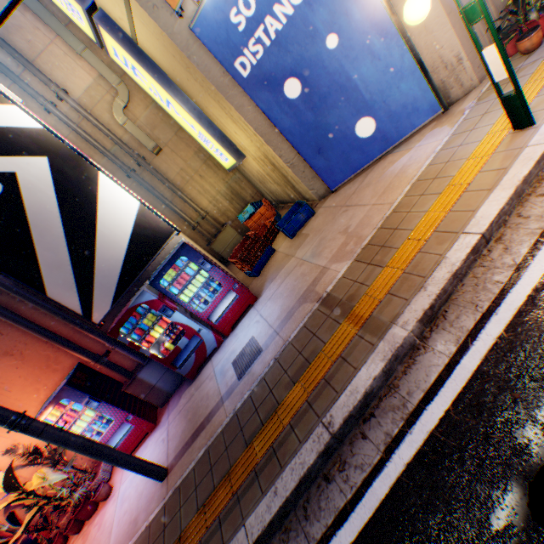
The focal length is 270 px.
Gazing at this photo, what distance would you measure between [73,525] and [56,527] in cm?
32

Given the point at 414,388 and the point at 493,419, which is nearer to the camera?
the point at 493,419

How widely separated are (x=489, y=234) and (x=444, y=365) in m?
1.61

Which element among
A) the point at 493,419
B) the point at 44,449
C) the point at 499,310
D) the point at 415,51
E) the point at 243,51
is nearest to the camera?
the point at 493,419

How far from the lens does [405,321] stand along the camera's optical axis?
3.06m

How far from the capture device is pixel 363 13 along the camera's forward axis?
4531 millimetres

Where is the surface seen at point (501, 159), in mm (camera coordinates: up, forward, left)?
(1456, 3516, -2972)

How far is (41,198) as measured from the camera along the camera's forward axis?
5.14 metres

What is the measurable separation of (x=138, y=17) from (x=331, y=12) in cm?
395

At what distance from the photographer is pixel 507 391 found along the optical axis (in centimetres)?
222

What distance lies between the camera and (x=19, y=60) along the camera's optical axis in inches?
281

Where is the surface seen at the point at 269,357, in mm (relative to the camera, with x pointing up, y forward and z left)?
(-1430, 4555, 36)

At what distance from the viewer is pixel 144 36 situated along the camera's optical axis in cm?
608

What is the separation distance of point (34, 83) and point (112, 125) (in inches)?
79.8

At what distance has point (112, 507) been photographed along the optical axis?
527 centimetres

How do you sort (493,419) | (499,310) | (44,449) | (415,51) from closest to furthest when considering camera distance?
(493,419)
(499,310)
(415,51)
(44,449)

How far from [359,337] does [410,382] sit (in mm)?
758

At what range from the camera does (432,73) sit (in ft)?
16.6

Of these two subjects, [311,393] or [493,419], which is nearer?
[493,419]

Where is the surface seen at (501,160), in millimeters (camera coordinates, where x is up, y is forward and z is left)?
(1446, 3518, -2962)

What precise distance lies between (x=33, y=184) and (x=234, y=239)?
5.72 m

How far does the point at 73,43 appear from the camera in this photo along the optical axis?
7.61 m

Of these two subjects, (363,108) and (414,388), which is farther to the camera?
(363,108)
